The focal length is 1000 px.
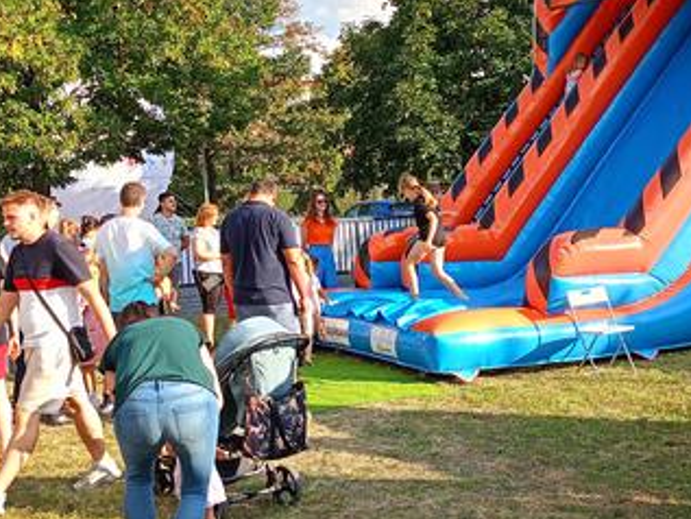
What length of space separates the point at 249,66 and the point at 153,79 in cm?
216

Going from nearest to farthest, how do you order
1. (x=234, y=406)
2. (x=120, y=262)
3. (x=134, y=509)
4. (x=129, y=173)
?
1. (x=134, y=509)
2. (x=234, y=406)
3. (x=120, y=262)
4. (x=129, y=173)

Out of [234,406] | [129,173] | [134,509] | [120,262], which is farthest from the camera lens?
[129,173]

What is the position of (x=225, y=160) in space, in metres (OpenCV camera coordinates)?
(-3.44, -2.85, 29.07)

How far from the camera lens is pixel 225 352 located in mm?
5075

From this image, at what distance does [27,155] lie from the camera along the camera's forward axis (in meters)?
18.1

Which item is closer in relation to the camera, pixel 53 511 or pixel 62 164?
pixel 53 511

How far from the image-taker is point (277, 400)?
5.08 m

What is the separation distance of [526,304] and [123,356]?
5.04 metres

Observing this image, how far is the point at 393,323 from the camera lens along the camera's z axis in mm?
8722

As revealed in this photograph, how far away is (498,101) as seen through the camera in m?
20.1

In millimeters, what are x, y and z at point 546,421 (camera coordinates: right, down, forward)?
(1322, 1070, 6536)

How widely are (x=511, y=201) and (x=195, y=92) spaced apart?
11.4 metres

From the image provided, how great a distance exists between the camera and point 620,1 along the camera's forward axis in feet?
36.4

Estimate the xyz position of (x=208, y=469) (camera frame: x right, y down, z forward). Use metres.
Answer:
(-0.56, 0.86, 4.09)

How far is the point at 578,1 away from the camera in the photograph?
1080 centimetres

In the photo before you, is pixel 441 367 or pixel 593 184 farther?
pixel 593 184

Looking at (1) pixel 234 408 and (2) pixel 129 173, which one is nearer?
(1) pixel 234 408

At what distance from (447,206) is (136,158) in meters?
10.6

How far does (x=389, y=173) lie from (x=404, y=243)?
10.5 meters

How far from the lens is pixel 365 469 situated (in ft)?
19.2

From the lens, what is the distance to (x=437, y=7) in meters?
20.1

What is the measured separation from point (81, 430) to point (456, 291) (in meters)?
4.71
